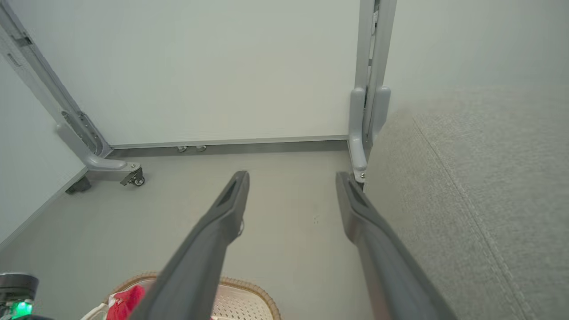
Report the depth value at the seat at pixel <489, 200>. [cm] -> 18.3cm.
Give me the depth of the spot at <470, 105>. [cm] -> 27.8cm.
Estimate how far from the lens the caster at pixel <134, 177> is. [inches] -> 29.5in.
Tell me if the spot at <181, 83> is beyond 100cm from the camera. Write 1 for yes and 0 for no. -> 0
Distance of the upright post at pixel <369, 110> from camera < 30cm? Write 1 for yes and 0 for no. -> 0
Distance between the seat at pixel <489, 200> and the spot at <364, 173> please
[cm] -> 42.6cm.
